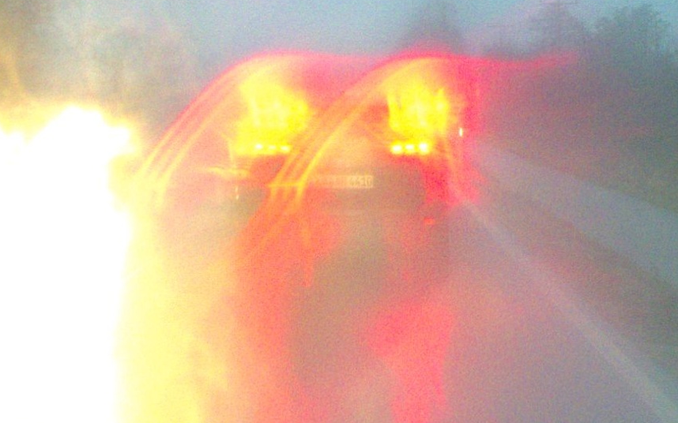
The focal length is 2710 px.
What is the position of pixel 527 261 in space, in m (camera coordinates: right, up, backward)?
(1.45, -0.38, -20.81)

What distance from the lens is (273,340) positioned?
20.9 metres

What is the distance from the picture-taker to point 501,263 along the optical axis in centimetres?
2086

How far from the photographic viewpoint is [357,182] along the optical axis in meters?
20.8

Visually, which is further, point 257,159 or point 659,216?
point 257,159

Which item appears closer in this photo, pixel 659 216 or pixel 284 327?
pixel 659 216

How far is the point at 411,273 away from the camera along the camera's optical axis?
20963 millimetres

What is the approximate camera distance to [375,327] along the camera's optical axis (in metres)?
21.0

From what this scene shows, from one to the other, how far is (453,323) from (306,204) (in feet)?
4.78

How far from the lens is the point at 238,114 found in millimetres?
20977

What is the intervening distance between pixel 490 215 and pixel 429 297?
80 cm

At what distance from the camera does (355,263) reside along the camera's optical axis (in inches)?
823

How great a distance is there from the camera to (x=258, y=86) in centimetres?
2094

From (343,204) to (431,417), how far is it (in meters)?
1.76

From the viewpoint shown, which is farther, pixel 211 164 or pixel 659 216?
pixel 211 164

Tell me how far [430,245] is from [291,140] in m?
1.33

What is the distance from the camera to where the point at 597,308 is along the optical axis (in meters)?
19.5

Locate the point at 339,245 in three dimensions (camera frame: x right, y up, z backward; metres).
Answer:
(0.00, -0.26, -20.89)

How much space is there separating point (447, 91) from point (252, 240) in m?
1.89

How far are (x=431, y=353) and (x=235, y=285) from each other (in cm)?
159

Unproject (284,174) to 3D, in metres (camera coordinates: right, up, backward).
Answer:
(-0.42, 0.29, -20.83)
